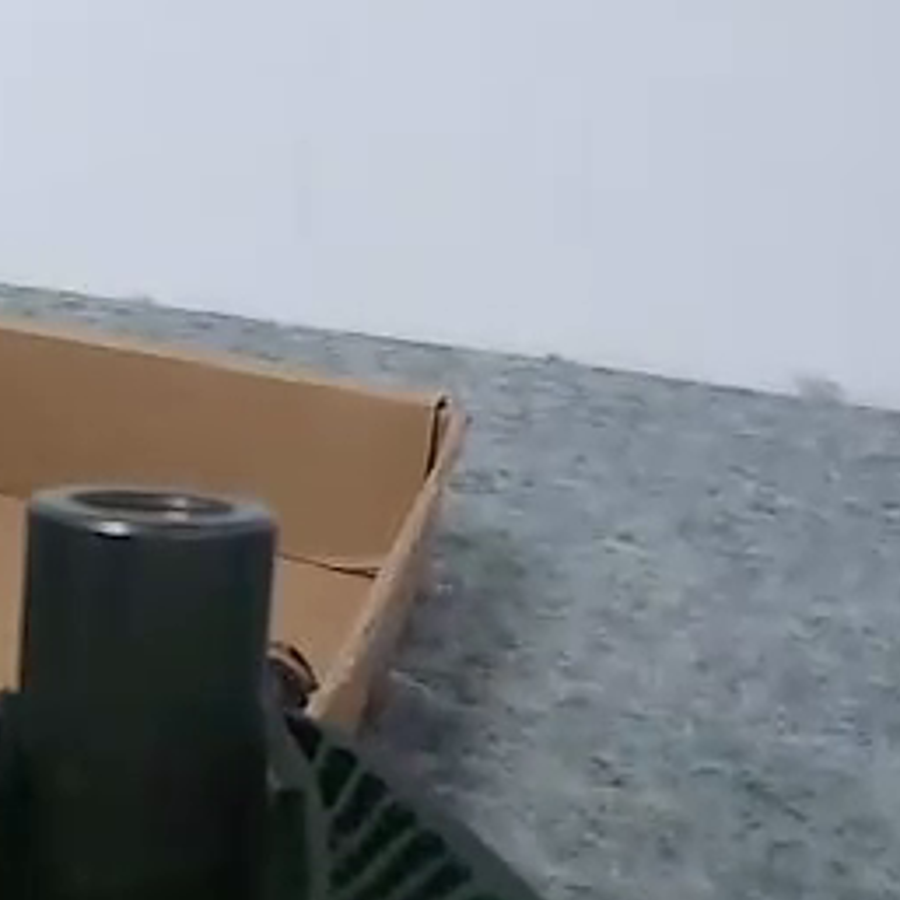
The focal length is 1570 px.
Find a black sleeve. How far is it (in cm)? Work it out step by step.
Position in the image: (138, 628)
Edge pixels: (13, 745), (269, 752)
Apparent span = √((269 − 13)² + (752 − 745)²) = 256 px
Real span ≈ 1.8 cm
Depth = focal length × real span ÷ apparent span = 1570 × 1.8 ÷ 256 = 11.0 cm
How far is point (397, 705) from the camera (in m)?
0.28
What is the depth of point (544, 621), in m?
0.31
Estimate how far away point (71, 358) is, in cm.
32.1
